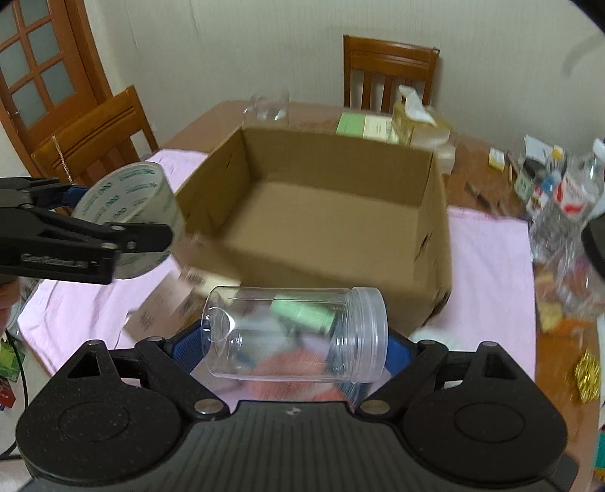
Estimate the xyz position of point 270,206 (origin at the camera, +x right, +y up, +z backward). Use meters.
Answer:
(-0.034, 0.081, -0.418)

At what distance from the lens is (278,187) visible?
17.42 inches

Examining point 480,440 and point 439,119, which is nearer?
point 480,440

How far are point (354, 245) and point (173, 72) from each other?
1.576 metres

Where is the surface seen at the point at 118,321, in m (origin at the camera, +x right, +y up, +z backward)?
(-0.232, -0.082, -0.315)

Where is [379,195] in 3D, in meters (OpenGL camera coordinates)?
(0.128, 0.095, -0.398)

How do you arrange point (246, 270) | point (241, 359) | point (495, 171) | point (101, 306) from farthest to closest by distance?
point (495, 171)
point (101, 306)
point (246, 270)
point (241, 359)

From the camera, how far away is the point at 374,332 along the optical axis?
0.109 m

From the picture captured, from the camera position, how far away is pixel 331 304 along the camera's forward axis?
11.9cm

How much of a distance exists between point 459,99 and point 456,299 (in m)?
1.038

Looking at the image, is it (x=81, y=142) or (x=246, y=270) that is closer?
(x=246, y=270)

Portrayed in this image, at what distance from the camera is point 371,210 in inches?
15.64

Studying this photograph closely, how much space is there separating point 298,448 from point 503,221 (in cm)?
47.4

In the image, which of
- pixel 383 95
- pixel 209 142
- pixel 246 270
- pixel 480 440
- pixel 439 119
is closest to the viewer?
pixel 480 440

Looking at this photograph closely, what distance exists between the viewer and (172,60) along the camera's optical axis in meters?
1.182

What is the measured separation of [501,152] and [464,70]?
59.2 cm

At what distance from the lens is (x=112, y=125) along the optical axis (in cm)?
65.2

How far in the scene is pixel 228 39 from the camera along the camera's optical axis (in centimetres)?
101.4

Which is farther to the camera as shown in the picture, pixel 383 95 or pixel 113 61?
pixel 113 61

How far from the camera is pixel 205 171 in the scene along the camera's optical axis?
33.1cm

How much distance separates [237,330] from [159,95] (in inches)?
73.51

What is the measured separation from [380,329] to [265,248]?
0.892 feet

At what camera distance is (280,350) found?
111 millimetres
